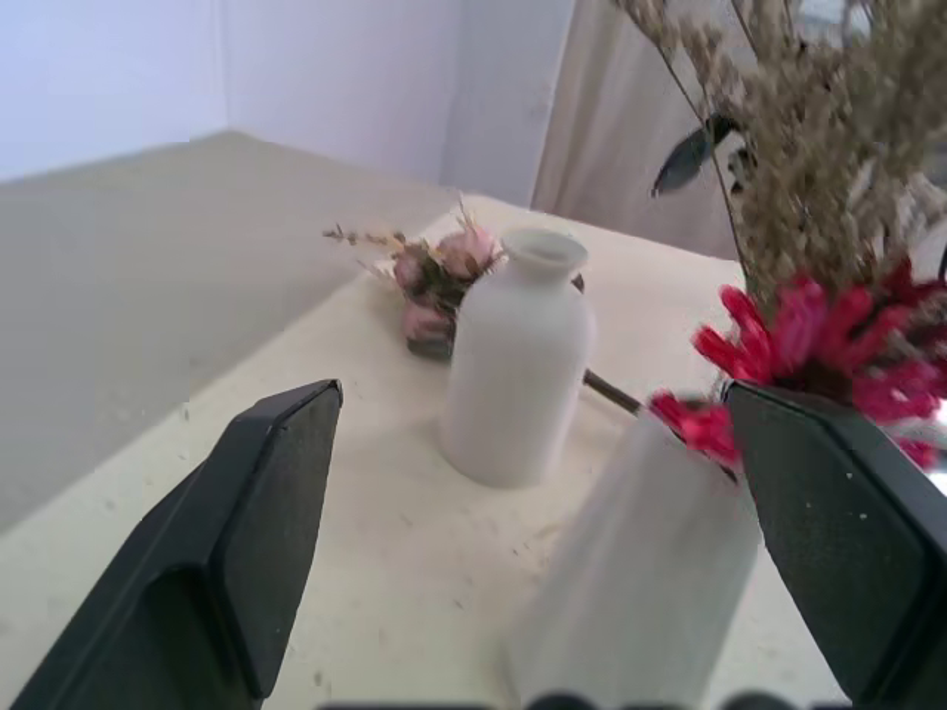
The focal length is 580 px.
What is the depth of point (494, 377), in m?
0.303
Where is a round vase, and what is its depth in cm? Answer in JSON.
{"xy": [524, 318], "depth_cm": 28.9}
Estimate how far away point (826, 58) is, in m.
0.117
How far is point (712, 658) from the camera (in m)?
0.192
